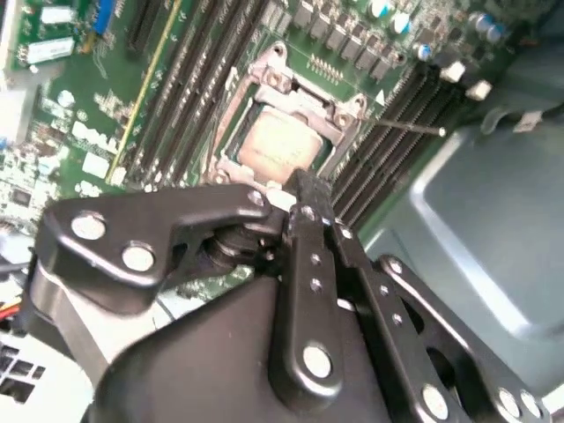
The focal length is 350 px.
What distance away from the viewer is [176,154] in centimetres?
21.5

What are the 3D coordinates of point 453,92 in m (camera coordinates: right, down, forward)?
(0.101, -0.069, 0.202)

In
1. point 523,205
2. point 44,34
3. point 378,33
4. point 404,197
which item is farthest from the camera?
point 404,197

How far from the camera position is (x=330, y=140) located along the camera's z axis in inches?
8.31

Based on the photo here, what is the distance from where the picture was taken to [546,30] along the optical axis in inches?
7.36

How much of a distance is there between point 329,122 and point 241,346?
166 millimetres

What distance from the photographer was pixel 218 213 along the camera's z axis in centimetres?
9.8

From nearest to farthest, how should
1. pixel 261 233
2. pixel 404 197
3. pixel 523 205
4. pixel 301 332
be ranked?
pixel 301 332
pixel 261 233
pixel 523 205
pixel 404 197

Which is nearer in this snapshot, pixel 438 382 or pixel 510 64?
pixel 438 382

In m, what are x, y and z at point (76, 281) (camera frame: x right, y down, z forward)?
(-0.039, 0.014, 0.067)

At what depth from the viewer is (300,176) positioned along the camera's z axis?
157 millimetres

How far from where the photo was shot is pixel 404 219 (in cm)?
22.8

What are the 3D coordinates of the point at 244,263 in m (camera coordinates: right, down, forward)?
(-0.012, 0.017, 0.113)

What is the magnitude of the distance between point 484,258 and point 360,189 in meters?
0.089

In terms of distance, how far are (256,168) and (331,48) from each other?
0.081 meters

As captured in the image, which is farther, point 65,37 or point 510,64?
point 510,64

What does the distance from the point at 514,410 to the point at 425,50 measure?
173mm

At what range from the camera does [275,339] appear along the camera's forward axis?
6.8 centimetres

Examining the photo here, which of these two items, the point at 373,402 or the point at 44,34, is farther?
the point at 44,34

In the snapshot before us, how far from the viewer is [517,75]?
193mm

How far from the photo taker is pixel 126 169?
0.687ft

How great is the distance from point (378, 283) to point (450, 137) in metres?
0.163

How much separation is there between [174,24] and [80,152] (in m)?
0.101
